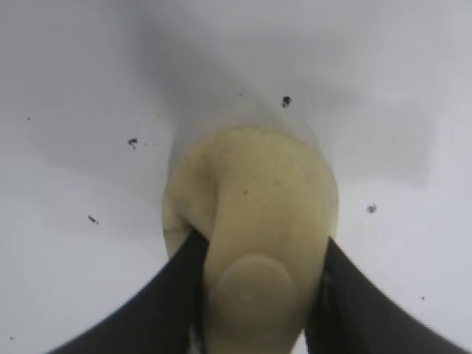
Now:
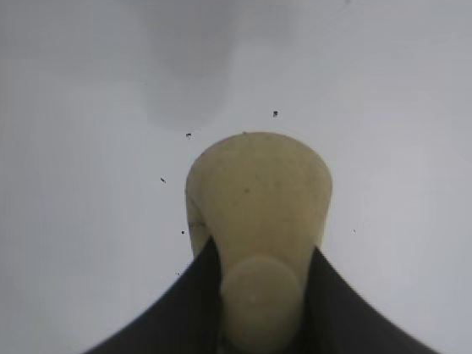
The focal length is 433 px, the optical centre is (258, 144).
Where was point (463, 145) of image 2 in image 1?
out of view
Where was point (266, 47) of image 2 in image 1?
out of view
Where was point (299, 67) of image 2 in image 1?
[328, 14]
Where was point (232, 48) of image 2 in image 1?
out of view
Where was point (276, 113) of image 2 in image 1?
[287, 99]
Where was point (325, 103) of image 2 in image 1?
[373, 80]
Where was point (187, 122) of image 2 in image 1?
[132, 118]
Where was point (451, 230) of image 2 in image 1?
out of view
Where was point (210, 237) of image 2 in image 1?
on the gripper
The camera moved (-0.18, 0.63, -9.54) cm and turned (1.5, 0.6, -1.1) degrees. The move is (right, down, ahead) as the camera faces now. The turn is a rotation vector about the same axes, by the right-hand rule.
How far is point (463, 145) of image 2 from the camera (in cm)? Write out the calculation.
In image 1: out of view, so can't triangulate
Depth ≈ 22.9 cm
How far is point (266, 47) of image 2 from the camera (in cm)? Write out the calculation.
In image 1: out of view, so can't triangulate
Depth ≈ 21.5 cm
